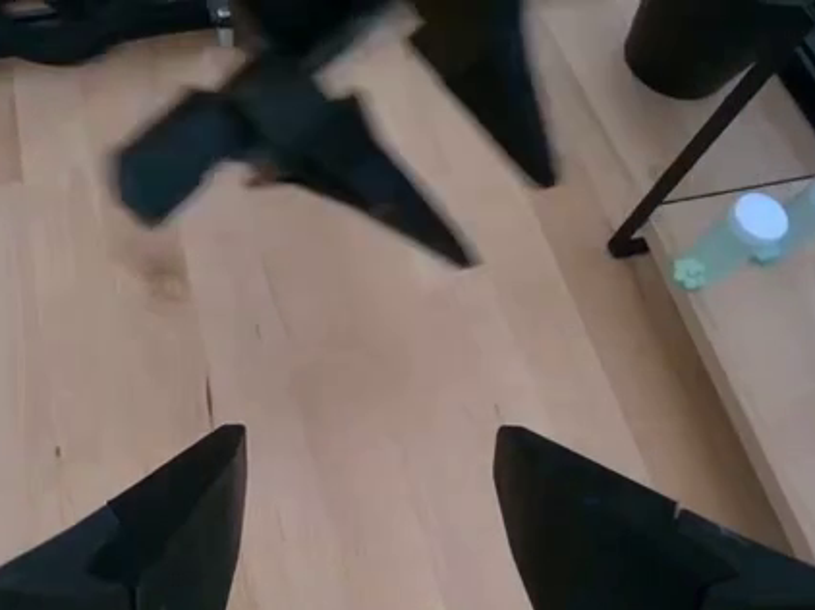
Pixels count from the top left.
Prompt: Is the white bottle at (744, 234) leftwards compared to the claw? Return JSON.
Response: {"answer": false}

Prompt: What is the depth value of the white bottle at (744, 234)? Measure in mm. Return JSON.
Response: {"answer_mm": 307}

